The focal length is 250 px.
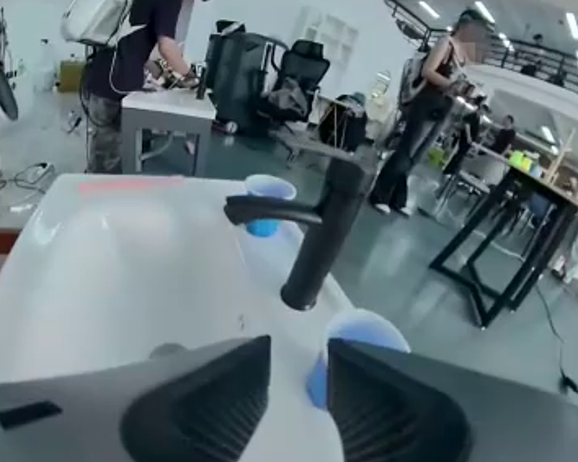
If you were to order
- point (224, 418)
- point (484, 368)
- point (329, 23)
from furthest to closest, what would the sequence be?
1. point (329, 23)
2. point (484, 368)
3. point (224, 418)

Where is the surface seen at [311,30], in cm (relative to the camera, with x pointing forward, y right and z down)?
(305.5, 30.5, -303.8)

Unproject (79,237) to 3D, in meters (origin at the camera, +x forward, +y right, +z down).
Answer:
(0.265, -0.269, 0.012)

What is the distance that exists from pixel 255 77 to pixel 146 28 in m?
1.654

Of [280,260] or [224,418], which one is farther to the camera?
[280,260]

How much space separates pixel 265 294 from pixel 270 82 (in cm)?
266.3

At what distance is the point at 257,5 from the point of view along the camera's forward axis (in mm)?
2565

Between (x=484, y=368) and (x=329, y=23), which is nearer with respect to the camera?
(x=484, y=368)

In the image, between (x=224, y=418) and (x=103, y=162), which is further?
(x=103, y=162)

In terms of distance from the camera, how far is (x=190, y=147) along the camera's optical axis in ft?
4.945

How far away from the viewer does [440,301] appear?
3.732ft

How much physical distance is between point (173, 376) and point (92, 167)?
1471 millimetres

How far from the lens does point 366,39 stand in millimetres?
3449

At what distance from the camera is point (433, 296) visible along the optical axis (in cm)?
116.5

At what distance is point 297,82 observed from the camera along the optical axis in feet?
7.294

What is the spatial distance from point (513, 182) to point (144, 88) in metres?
1.895

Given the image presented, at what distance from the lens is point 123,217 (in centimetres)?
32.1

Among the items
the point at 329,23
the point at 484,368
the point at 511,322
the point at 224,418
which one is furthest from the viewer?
the point at 329,23

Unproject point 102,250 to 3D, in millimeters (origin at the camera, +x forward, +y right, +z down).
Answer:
(267, -231, 27)

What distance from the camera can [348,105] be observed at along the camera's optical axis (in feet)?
7.683

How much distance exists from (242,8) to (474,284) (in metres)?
3.911

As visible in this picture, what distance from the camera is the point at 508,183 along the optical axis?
3.120 ft

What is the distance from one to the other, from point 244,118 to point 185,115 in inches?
65.23
